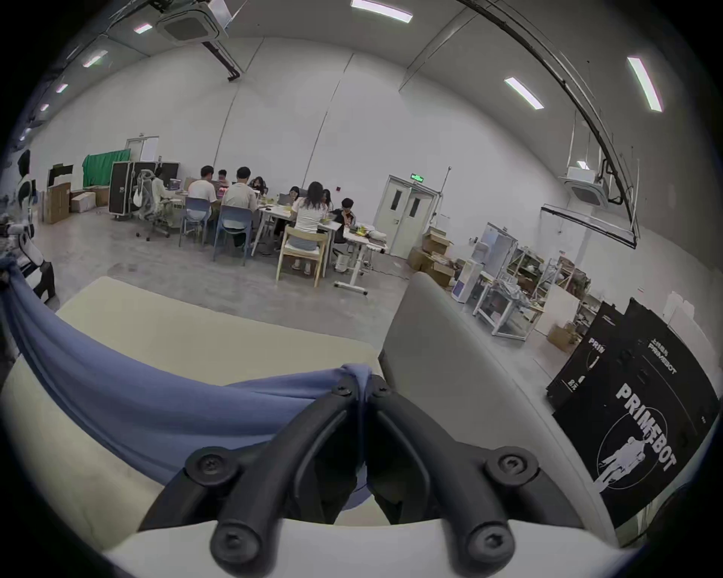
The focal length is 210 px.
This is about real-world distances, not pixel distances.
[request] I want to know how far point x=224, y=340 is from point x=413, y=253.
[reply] 5.42 metres
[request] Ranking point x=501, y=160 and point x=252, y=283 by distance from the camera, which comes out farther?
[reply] The more distant is point x=501, y=160.
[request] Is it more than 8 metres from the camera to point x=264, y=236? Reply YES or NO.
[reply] NO
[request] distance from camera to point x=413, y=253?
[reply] About 5.72 metres from the camera.
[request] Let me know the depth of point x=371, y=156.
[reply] That's 4.77 metres.
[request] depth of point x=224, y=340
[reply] Close to 0.86 metres.
